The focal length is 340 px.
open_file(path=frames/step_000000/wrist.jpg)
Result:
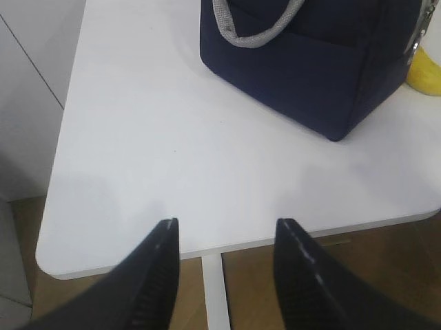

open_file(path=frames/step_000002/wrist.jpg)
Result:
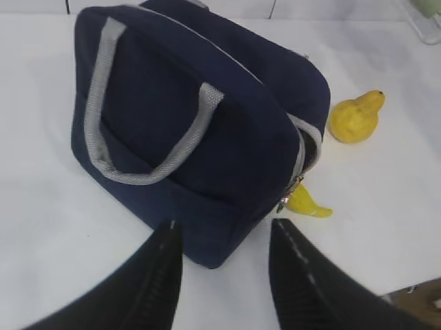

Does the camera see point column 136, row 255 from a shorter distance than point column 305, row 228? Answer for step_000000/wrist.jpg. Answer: yep
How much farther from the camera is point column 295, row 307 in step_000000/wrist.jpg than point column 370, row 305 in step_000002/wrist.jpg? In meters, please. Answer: 0.025 metres
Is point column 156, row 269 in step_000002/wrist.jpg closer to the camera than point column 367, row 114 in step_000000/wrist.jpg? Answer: yep
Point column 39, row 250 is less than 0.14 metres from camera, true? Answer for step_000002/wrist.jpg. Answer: nope
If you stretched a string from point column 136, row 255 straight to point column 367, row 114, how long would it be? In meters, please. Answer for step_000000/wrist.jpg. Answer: 0.301 metres
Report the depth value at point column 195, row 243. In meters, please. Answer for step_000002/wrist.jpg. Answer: 0.291 metres
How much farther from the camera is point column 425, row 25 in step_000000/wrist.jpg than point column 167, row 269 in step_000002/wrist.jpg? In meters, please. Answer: 0.230 metres
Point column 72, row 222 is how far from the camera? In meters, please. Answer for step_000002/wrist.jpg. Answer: 0.300 metres
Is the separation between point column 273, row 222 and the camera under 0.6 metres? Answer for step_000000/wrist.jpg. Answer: yep
